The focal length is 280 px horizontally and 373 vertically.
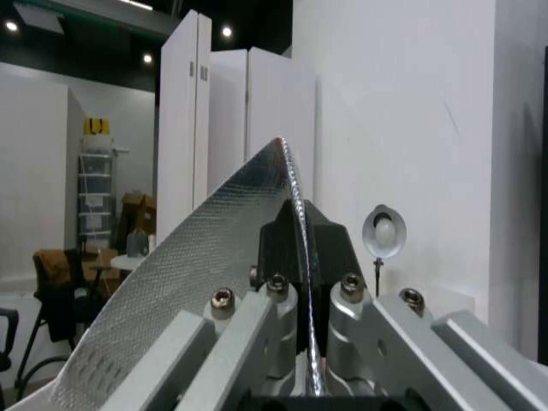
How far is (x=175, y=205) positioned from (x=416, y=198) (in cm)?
99.6

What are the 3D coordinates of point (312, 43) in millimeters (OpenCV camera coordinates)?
(217, -689, 1553)

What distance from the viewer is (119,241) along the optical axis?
160.63 inches

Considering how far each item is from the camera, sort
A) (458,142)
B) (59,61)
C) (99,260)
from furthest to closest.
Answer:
1. (59,61)
2. (99,260)
3. (458,142)

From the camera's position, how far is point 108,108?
518.9 cm

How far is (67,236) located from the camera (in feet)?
10.486

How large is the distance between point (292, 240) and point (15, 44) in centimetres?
679.6

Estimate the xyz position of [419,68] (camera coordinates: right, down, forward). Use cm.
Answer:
(54.5, -38.9, 103.2)

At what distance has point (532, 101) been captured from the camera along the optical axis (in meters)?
0.915

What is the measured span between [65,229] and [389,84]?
352.6 cm

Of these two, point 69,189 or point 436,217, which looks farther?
point 69,189

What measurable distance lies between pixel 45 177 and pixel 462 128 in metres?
3.766

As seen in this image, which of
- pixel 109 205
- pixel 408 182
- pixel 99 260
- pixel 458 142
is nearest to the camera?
pixel 458 142

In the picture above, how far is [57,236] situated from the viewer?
3057mm

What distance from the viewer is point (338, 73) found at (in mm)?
1380

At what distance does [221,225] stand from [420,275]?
1.029 meters

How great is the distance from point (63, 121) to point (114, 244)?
55.82 inches

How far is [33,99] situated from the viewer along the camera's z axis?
9.810 feet

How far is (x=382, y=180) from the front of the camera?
1170 millimetres

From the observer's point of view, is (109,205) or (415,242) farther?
(109,205)

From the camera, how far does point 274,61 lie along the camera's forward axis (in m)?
1.389

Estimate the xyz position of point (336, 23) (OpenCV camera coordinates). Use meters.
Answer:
(0.318, -0.697, 1.402)

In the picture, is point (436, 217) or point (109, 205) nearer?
point (436, 217)
